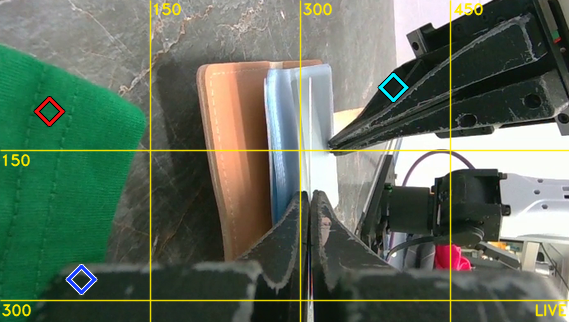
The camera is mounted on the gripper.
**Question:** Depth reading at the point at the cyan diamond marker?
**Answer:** 22.9 centimetres

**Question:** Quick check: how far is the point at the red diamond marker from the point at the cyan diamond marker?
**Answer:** 19.8 centimetres

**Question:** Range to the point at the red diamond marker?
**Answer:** 7.7 centimetres

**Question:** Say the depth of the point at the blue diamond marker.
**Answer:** 3.5 centimetres

